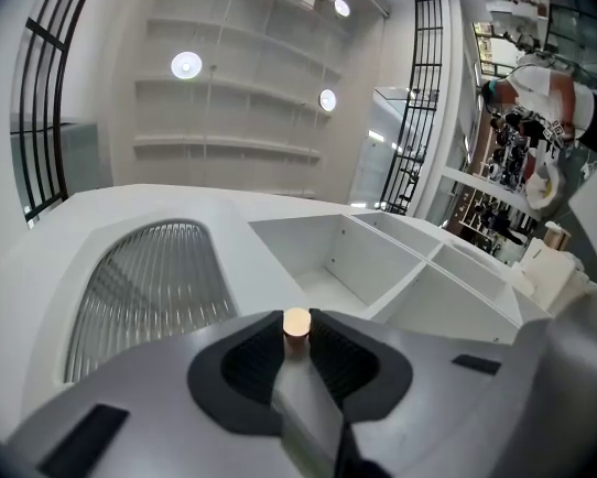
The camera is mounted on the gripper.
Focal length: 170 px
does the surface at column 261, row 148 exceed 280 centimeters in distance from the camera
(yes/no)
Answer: Yes
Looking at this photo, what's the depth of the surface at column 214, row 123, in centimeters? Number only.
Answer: 299.9
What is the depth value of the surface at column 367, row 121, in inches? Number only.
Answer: 151.9
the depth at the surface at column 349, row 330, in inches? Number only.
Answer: 3.2
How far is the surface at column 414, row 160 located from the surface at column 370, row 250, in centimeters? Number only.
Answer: 424.9
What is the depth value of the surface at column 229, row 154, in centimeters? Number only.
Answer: 356.2
